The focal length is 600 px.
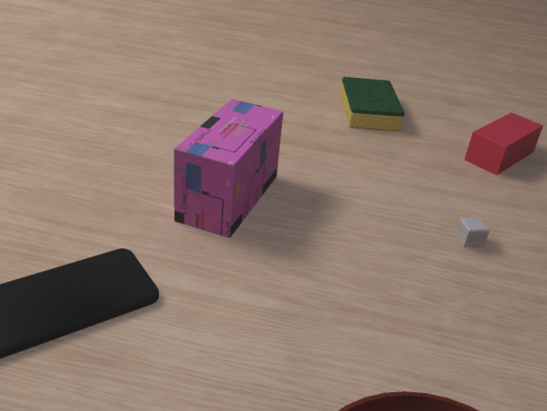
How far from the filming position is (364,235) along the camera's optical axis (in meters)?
0.58

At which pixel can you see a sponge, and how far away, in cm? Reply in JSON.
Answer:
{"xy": [371, 104], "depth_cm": 76.9}

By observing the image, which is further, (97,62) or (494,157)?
(97,62)

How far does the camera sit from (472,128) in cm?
80.4

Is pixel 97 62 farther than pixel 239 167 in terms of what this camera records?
Yes

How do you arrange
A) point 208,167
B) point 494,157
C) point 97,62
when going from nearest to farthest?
1. point 208,167
2. point 494,157
3. point 97,62

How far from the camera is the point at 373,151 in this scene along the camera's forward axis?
72.3cm

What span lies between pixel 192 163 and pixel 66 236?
0.13 m

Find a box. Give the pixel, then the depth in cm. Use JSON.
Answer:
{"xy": [226, 166], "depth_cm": 51.4}

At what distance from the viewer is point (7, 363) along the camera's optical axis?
16.45 inches

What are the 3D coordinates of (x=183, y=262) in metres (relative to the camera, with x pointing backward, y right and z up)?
(-0.522, -0.079, -0.050)

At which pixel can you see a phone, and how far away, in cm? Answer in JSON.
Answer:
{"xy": [45, 306], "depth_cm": 45.3}

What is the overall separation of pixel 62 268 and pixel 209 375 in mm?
159

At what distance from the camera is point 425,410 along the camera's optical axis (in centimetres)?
37.0

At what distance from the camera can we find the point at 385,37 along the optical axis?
43.16 inches

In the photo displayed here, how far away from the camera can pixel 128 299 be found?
0.47m

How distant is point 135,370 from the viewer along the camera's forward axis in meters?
0.42

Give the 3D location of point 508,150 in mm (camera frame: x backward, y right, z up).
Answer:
(-689, 276, 65)

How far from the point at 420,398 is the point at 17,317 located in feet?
0.95

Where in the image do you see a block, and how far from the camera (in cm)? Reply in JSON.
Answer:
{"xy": [502, 143], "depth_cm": 68.5}

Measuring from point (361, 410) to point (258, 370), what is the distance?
0.10m
